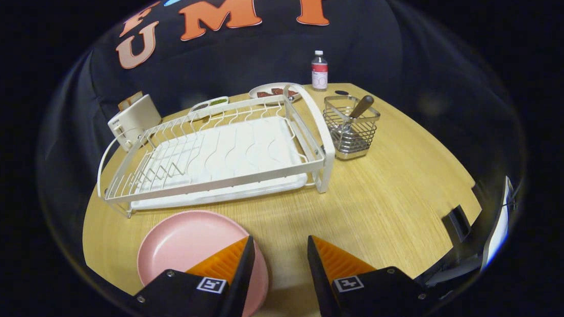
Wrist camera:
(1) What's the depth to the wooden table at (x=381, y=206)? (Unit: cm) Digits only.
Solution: 20.3
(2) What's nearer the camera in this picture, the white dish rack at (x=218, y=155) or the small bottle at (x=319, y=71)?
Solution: white dish rack
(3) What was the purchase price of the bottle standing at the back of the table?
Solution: The purchase price of the bottle cannot be determined from the photo.
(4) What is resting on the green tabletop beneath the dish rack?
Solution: The tabletop is light wood-coloured, not green.
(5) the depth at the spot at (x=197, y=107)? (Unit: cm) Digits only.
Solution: 52.9
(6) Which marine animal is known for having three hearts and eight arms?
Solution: The octopus.
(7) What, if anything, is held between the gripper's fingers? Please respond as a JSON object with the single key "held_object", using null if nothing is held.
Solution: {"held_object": null}
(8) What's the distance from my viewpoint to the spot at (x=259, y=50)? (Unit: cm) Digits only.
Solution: 54.4
